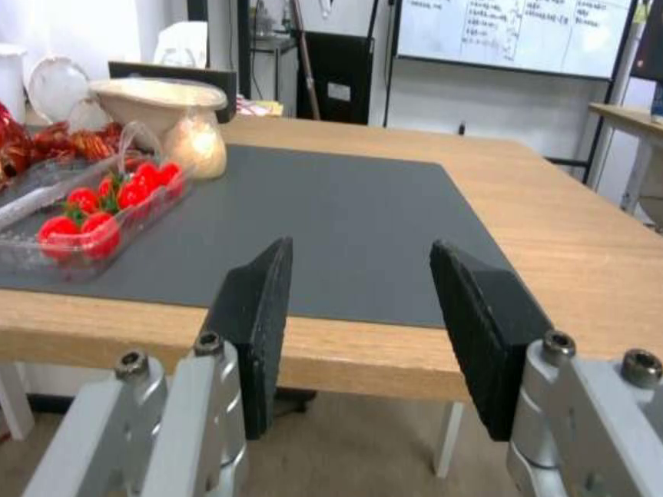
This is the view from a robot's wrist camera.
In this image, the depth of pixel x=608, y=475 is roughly 6.2 centimetres.
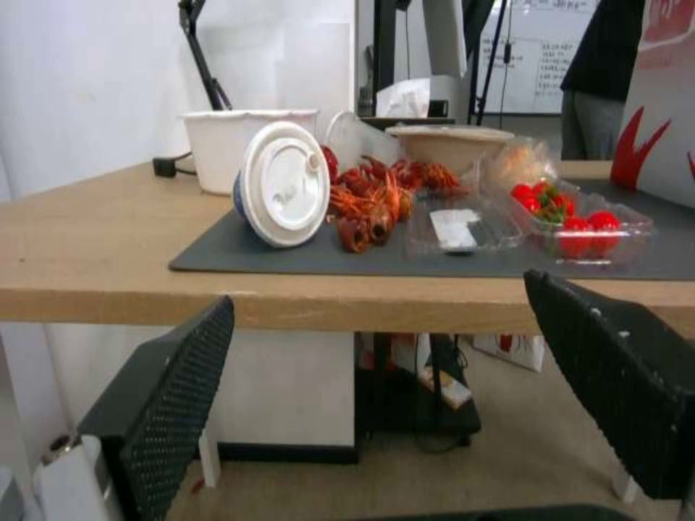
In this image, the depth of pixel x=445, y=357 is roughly 142.6 centimetres.
